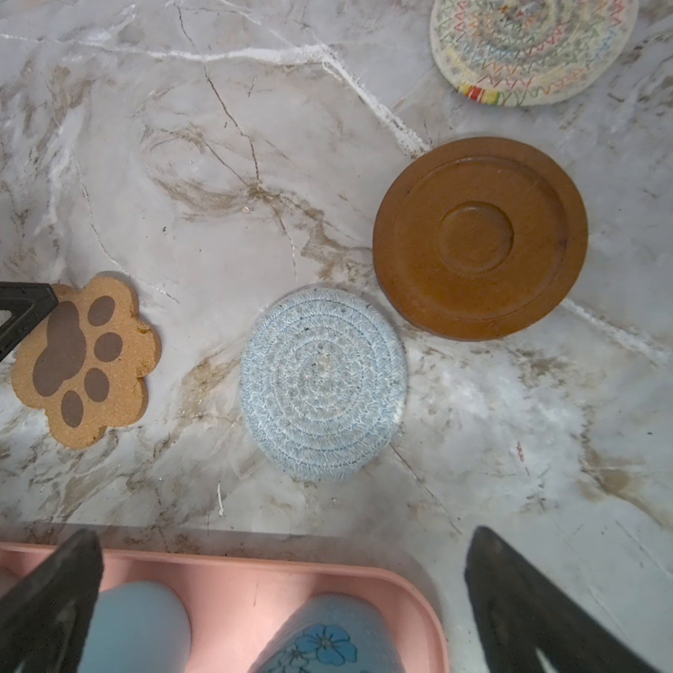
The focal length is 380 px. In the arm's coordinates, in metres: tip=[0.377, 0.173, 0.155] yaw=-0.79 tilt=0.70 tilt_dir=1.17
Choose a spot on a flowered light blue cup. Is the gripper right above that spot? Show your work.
Flowered light blue cup: pixel (335, 636)
Spot straight below the gripper: (348, 465)
Error right in the picture ≈ 0.002 m
Error up in the picture ≈ -0.054 m
Picture right, in the arm's axes = (cos(yaw), sin(yaw)) = (cos(-0.79), sin(-0.79)) = (0.704, -0.710)
Picture up, in the arm's axes = (-sin(yaw), cos(yaw)) = (0.710, 0.704)
Move = error right · picture right + error up · picture up = 0.002 · (0.704, -0.710) + (-0.054) · (0.710, 0.704) = (-0.037, -0.039) m
New position = tip + move = (0.377, 0.173) + (-0.037, -0.039) = (0.340, 0.134) m
Distance to move = √((-0.037)² + (-0.039)²) = 0.054 m
Lined up (within 0.02 m)? 0.054 ≥ 0.02, so no
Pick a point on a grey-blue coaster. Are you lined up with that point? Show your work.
Grey-blue coaster: pixel (323, 368)
Spot straight below the gripper: (348, 465)
Error right in the picture ≈ -0.012 m
Error up in the picture ≈ 0.053 m
Picture right, in the arm's axes = (cos(yaw), sin(yaw)) = (cos(-0.79), sin(-0.79)) = (0.704, -0.710)
Picture up, in the arm's axes = (-sin(yaw), cos(yaw)) = (0.710, 0.704)
Move = error right · picture right + error up · picture up = -0.012 · (0.704, -0.710) + 0.053 · (0.710, 0.704) = (0.029, 0.046) m
New position = tip + move = (0.377, 0.173) + (0.029, 0.046) = (0.406, 0.219) m
Distance to move = √(0.029² + 0.046²) = 0.054 m
Lined up (within 0.02 m)? 0.054 ≥ 0.02, so no
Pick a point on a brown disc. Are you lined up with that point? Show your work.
Brown disc: pixel (480, 222)
Spot straight below the gripper: (348, 465)
Error right in the picture ≈ 0.079 m
Error up in the picture ≈ 0.127 m
Picture right, in the arm's axes = (cos(yaw), sin(yaw)) = (cos(-0.79), sin(-0.79)) = (0.704, -0.710)
Picture up, in the arm's axes = (-sin(yaw), cos(yaw)) = (0.710, 0.704)
Move = error right · picture right + error up · picture up = 0.079 · (0.704, -0.710) + 0.127 · (0.710, 0.704) = (0.146, 0.033) m
New position = tip + move = (0.377, 0.173) + (0.146, 0.033) = (0.523, 0.206) m
Distance to move = √(0.146² + 0.033²) = 0.150 m
Lined up (within 0.02 m)? 0.150 ≥ 0.02, so no
